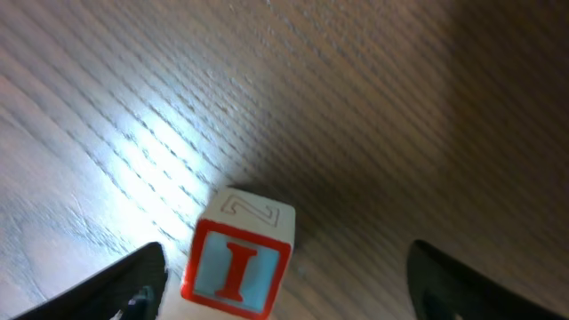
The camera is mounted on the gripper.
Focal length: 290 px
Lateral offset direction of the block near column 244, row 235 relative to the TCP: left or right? left
